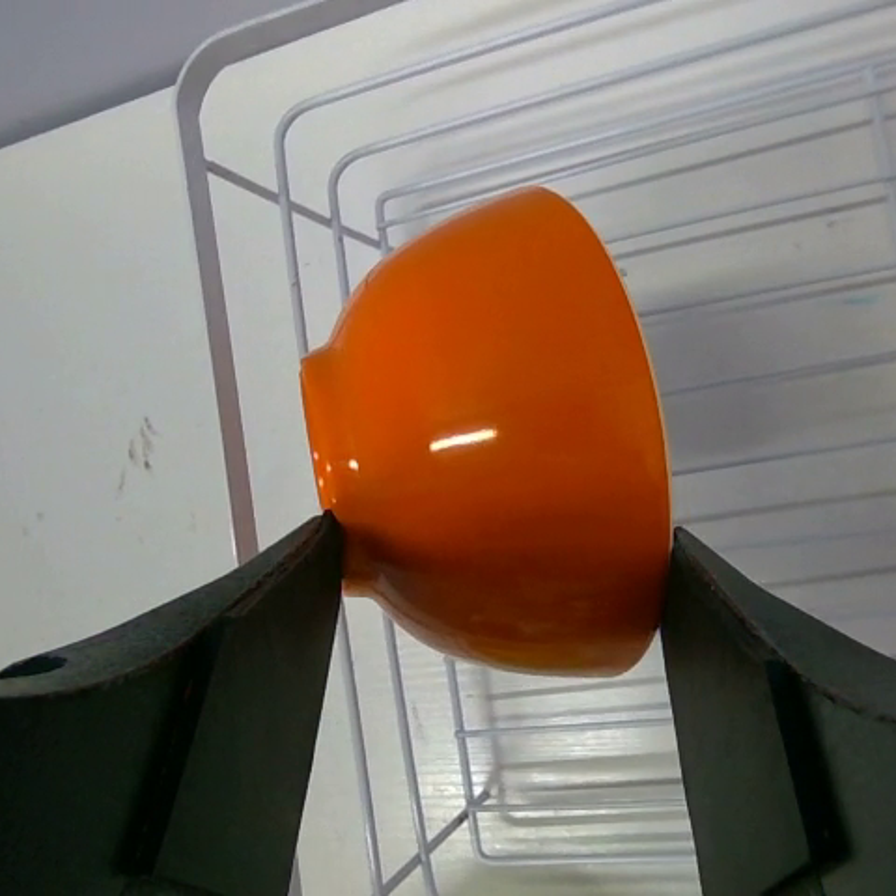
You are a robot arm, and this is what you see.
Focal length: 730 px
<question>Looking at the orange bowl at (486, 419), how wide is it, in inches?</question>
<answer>2.5</answer>
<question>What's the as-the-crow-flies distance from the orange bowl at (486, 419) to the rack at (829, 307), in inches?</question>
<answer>7.9</answer>
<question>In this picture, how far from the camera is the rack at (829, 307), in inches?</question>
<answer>10.9</answer>
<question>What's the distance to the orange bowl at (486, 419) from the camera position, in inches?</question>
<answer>4.9</answer>
